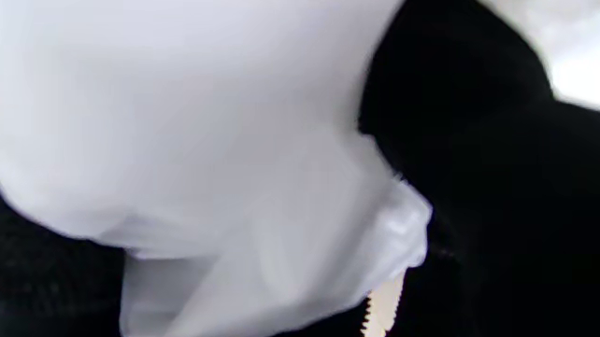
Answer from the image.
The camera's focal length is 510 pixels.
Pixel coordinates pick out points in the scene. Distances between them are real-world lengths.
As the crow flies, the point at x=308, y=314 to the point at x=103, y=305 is 1.4 inches.
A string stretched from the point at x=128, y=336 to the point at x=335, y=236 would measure 1.7 inches.
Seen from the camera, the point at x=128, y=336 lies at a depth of 3.5 inches.
